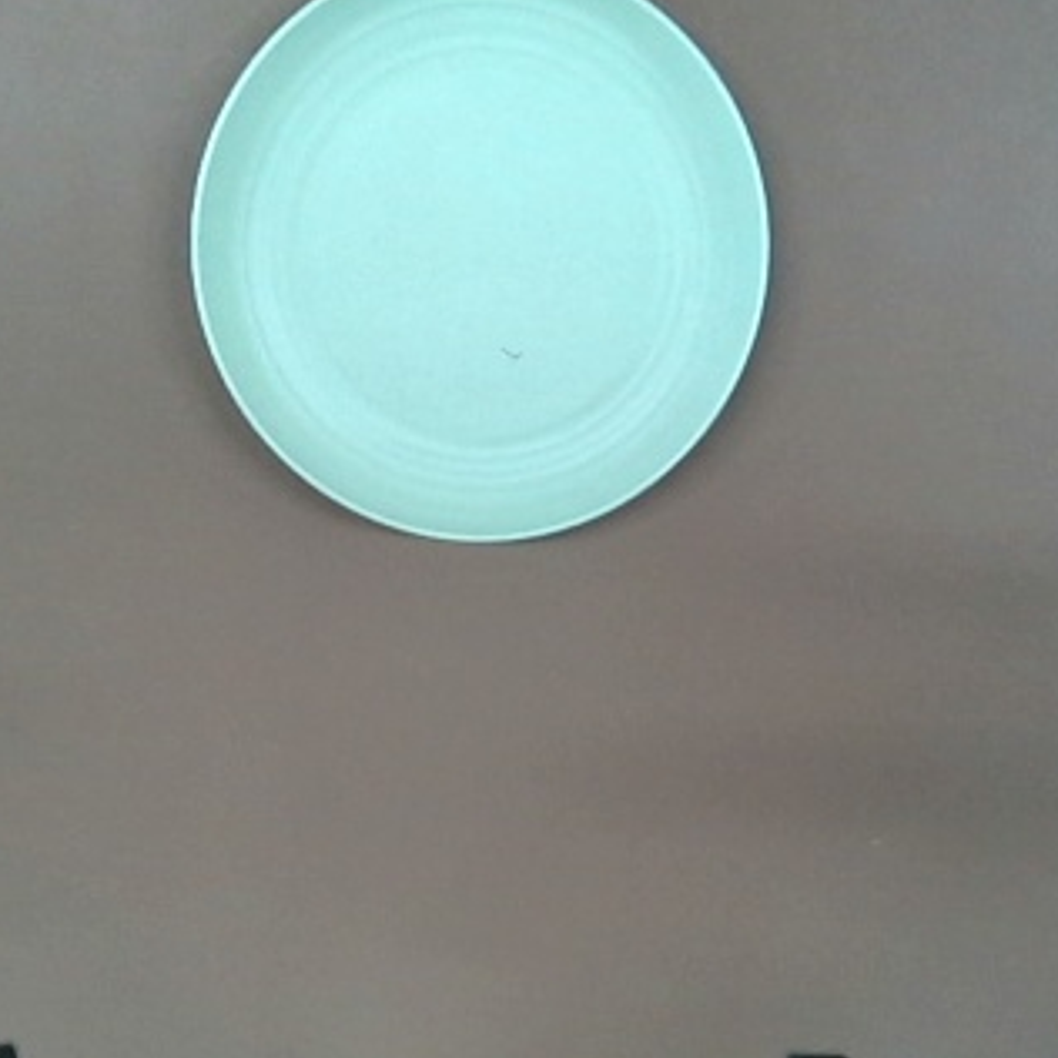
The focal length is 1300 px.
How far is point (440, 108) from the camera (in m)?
0.51
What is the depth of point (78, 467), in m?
0.56
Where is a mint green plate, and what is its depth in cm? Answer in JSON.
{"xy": [480, 202], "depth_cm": 51.9}
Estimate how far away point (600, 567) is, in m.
0.56
